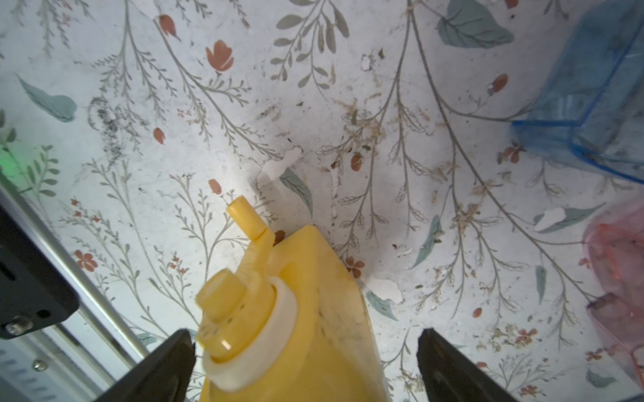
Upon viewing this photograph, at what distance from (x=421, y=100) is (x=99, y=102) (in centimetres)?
15.5

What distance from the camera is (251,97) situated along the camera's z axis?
0.362 feet

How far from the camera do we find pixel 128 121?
0.11m

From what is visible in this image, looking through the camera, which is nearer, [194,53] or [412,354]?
[194,53]

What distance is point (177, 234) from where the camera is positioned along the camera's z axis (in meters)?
0.14

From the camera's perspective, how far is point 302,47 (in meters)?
0.10

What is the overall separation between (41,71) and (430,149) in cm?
19.1

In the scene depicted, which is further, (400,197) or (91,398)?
(91,398)

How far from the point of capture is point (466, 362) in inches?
2.88

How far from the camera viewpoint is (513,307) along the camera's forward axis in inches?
6.33

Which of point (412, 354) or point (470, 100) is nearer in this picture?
point (470, 100)

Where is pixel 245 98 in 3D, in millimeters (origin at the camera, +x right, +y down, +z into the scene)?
(-37, -46, 111)

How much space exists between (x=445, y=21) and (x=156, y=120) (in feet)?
0.45

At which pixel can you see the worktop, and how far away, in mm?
[389, 101], 113 mm

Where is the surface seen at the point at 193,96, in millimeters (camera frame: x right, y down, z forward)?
(-62, -47, 110)

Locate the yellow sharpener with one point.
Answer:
(316, 302)

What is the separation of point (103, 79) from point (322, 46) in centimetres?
10.4

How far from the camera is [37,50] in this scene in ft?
0.33

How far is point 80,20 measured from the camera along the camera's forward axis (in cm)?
9.7
